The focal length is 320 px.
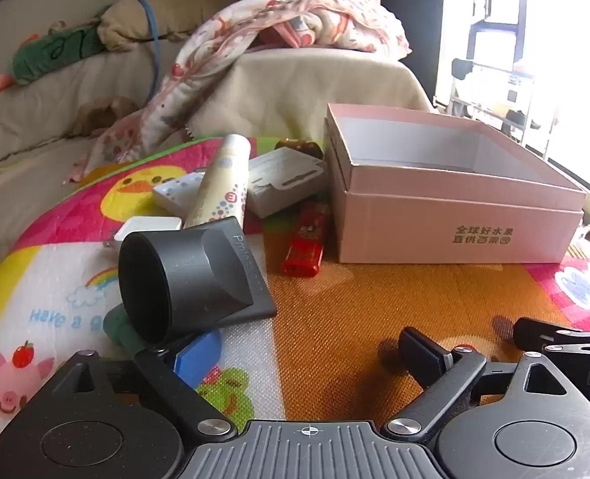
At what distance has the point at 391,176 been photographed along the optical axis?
0.571 ft

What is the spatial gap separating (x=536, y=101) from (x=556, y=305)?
87.87 inches

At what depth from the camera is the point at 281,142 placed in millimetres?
388

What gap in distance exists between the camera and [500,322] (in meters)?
0.162

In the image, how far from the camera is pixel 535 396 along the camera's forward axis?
57mm

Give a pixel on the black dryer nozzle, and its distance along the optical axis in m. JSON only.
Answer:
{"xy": [190, 281], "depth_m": 0.117}

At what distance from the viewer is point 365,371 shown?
0.141 metres

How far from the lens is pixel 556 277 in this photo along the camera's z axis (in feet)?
0.633

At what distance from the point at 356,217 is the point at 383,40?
446 mm

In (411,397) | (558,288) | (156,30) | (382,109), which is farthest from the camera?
(156,30)

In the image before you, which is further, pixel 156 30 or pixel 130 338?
pixel 156 30

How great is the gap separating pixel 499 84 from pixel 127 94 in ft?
8.440

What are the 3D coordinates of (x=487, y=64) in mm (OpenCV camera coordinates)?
(1397, -1323, 1821)

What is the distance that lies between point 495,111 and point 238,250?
242.7 centimetres

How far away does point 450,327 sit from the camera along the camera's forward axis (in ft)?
0.529

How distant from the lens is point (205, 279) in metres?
0.122

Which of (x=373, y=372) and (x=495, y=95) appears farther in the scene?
(x=495, y=95)

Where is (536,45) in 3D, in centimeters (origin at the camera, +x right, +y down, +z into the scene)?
(179.5, -151.5, 158.3)
